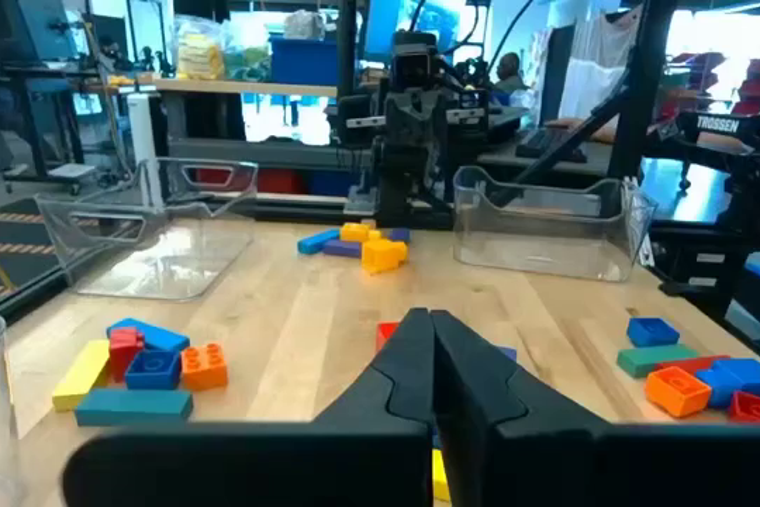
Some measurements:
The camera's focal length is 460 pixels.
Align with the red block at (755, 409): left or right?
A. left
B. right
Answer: B
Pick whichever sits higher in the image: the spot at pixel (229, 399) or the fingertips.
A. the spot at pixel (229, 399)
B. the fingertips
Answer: B
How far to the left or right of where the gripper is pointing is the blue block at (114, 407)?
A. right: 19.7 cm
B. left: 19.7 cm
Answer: B
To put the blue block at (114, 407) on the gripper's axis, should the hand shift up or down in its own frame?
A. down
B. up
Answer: A
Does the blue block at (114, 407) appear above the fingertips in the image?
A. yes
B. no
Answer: B
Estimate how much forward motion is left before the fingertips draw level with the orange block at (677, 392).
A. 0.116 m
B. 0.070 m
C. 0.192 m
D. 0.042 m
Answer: C
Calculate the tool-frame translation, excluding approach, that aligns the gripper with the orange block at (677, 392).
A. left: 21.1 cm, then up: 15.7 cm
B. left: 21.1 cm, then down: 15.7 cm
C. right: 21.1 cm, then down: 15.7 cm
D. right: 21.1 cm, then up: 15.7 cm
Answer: C
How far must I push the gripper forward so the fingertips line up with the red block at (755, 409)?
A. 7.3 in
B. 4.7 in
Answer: A
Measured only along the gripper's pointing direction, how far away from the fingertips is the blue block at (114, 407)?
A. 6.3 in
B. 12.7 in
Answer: A
